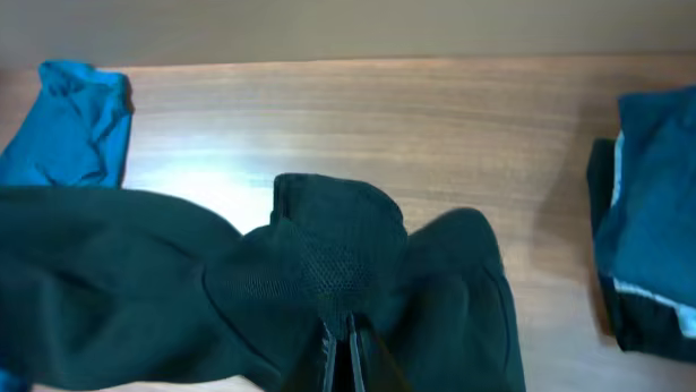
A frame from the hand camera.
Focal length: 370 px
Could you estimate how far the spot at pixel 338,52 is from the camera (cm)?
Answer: 59.5
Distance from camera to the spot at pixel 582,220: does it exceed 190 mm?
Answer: Yes.
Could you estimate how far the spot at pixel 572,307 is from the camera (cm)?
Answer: 43.9
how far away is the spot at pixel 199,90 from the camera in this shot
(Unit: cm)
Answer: 65.5
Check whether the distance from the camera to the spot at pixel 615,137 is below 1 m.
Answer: Yes.
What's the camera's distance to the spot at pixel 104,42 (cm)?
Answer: 63.6
